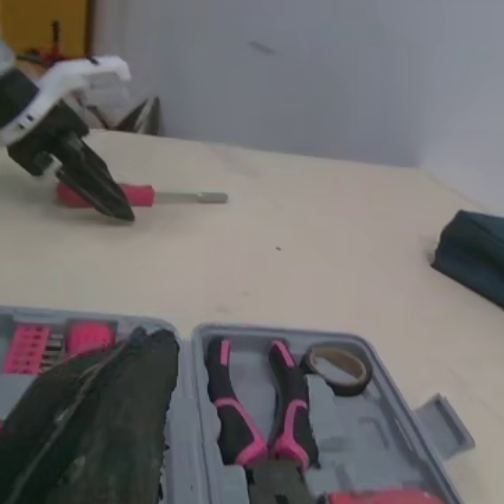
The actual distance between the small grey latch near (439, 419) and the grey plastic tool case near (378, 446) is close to 39 mm.
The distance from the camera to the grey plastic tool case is 303 mm.
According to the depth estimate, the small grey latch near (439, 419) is 312 mm from the camera.
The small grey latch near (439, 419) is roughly 19 mm across.
